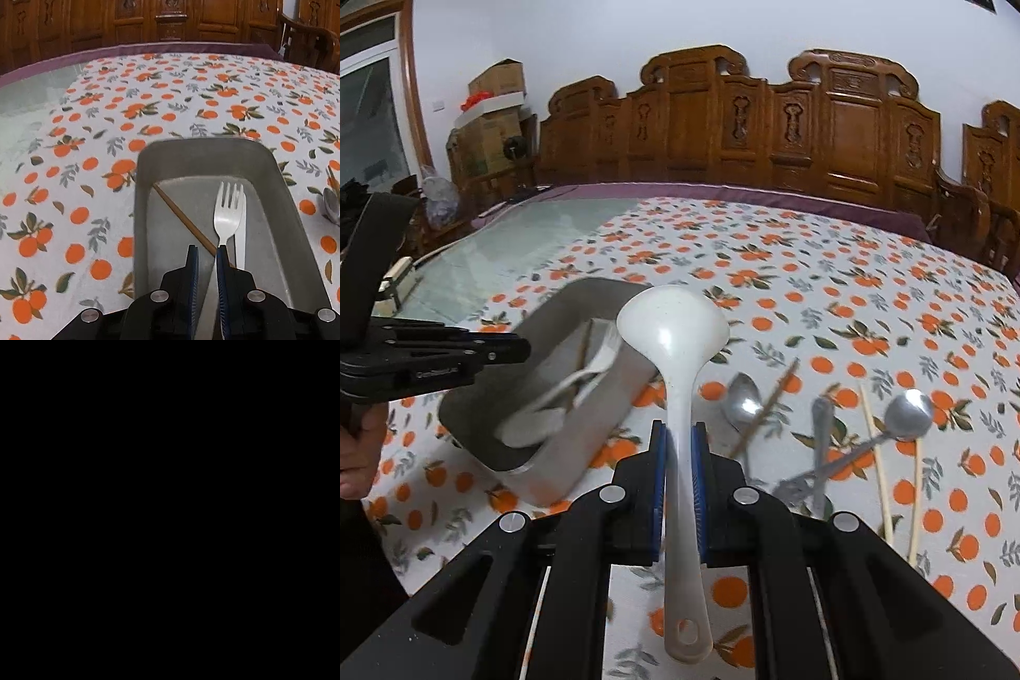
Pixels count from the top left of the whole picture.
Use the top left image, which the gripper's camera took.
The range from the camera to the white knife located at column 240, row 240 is 18.3 centimeters.
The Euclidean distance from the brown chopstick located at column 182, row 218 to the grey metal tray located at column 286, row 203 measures 9.4 centimeters.
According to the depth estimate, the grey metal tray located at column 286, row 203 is 16.8 centimeters from the camera.
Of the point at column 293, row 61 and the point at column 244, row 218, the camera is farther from the point at column 293, row 61.
